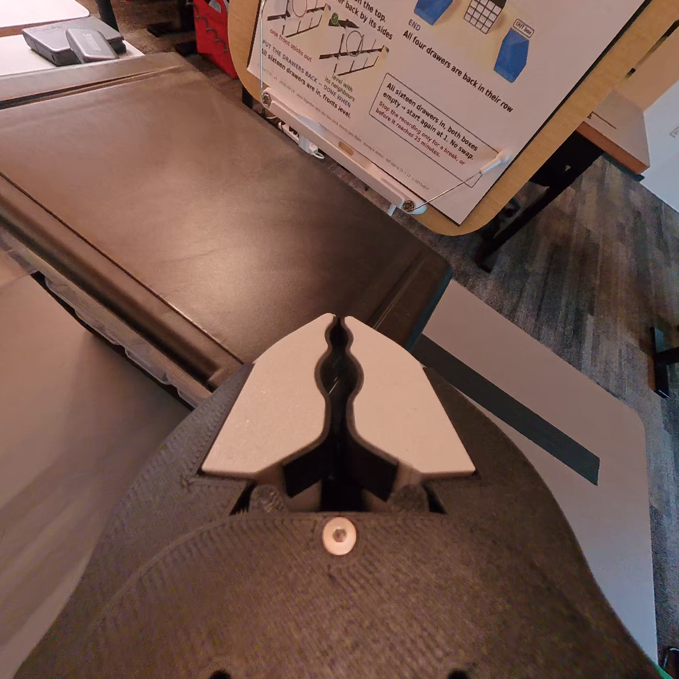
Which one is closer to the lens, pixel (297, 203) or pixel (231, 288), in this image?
Pixel (231, 288), by the look of it.
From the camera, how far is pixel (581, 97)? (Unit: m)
0.220 metres, roughly.
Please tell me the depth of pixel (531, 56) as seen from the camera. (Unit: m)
The depth is 0.218 metres.
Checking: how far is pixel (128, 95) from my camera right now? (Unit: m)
The camera is 0.168 metres from pixel (128, 95).
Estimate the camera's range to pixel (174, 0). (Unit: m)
1.923 metres from the camera.
